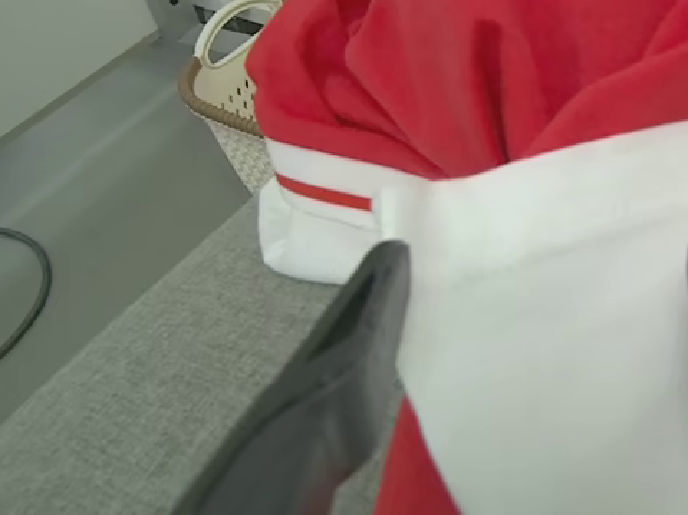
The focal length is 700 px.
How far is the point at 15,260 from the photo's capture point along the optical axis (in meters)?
0.663

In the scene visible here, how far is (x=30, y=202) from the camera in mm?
707

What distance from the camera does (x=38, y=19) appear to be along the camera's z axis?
0.682 meters

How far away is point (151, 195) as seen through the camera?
0.710 metres
